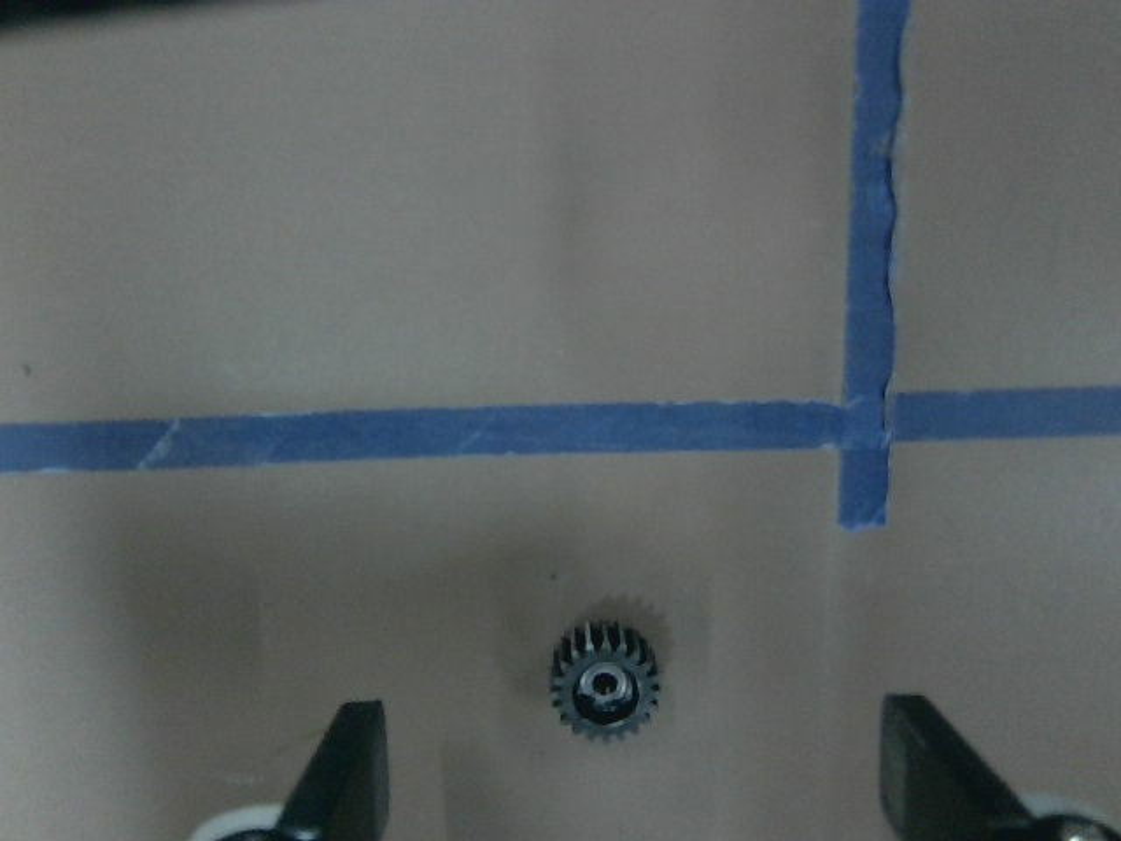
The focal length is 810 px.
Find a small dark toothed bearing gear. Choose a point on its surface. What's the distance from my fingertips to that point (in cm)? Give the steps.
Where the fingertips would meet: at (628, 715), depth ≈ 16.0 cm
Small dark toothed bearing gear: at (605, 684), depth ≈ 16.7 cm
Forward = object depth - fingertip depth = 16.7 - 16.0 = 0.7 cm
Right of the fingertips ≈ -0.4 cm
Down from the fingertips ≈ -0.4 cm
Total distance = √(forward² + right² + down²) = √(0.7² + (-0.4)² + (-0.4)²) = 0.9 cm
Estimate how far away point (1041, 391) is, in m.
0.162
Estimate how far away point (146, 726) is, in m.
0.171
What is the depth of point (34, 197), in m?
0.154
